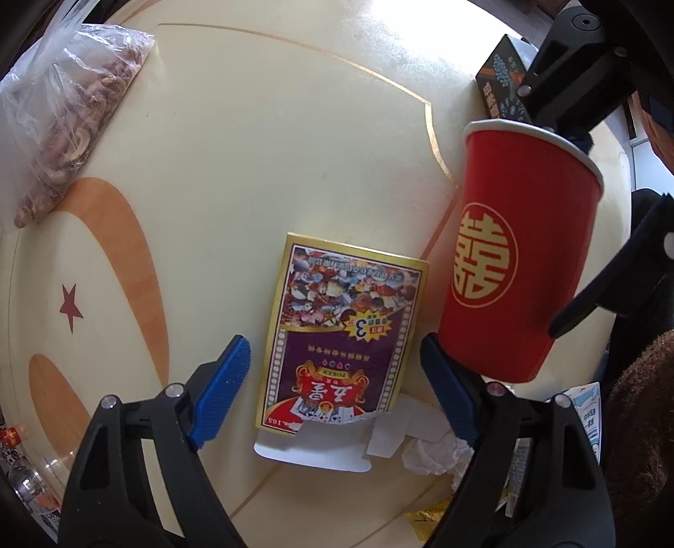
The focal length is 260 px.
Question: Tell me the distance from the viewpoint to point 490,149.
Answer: About 6.9 centimetres.

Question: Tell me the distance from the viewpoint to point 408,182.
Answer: About 12.4 centimetres.

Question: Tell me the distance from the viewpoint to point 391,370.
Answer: About 10.0 centimetres.

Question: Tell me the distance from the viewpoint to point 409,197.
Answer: About 12.4 centimetres.

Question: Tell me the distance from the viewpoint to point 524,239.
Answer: About 6.7 centimetres.

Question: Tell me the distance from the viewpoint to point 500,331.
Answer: About 7.4 centimetres.

